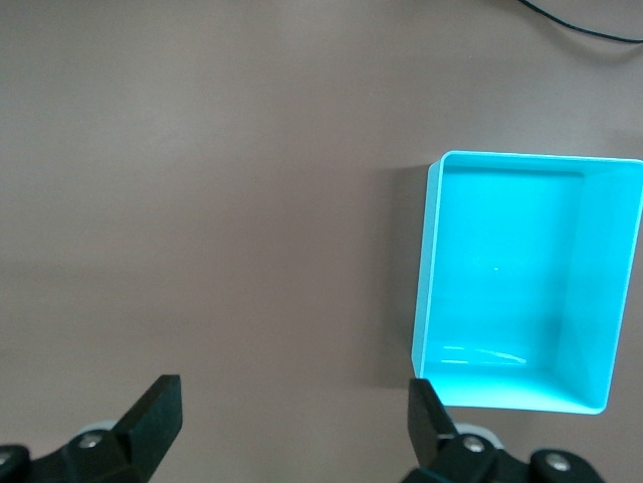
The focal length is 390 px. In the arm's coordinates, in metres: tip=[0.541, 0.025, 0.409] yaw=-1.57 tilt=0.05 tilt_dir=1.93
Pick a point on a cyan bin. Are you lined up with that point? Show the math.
Cyan bin: pixel (428, 291)
Going straight down, the gripper lands at: (326, 246)
Error right in the image ≈ 0.129 m
Error up in the image ≈ -0.043 m
Image right, in the arm's axes = (cos(yaw), sin(yaw)) = (cos(-1.57), sin(-1.57)) = (0.001, -1.000)
Image up, in the arm's axes = (-sin(yaw), cos(yaw)) = (1.000, 0.001)
Move = error right × image right + error up × image up = 0.129 × (0.001, -1.000) + (-0.043) × (1.000, 0.001) = (-0.043, -0.129) m
Target = tip + move = (0.541, 0.025) + (-0.043, -0.129) = (0.498, -0.104) m
Length of the move = √((-0.043)² + (-0.129)²) = 0.136 m
Lined up (within 0.02 m)? 0.136 ≥ 0.02, so no
